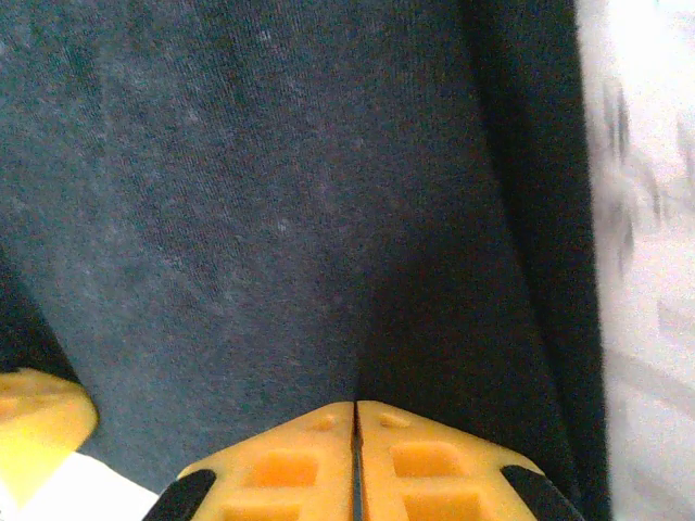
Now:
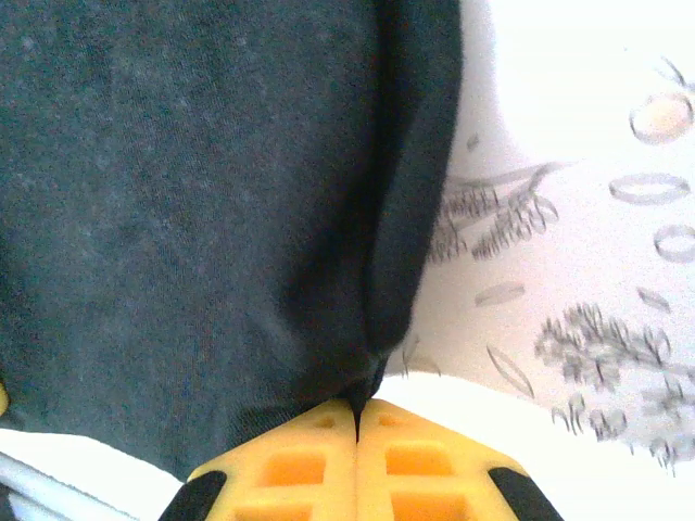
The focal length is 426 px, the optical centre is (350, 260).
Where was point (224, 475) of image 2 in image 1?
on the gripper
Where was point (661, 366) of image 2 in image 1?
out of view
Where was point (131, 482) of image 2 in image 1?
out of view
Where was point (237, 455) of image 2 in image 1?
on the gripper
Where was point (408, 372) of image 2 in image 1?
out of view
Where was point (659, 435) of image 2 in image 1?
out of view
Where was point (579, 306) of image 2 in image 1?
out of view
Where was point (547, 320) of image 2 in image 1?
out of view
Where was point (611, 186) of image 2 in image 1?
out of view
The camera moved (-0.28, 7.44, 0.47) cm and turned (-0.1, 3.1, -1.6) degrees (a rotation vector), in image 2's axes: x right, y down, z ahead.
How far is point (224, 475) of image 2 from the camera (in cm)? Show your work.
Same point in image 1: it moves with the camera, so can't triangulate
Estimated depth: about 6.2 cm
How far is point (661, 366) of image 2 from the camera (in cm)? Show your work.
Same point in image 1: out of view, so can't triangulate
Estimated depth: about 8.1 cm
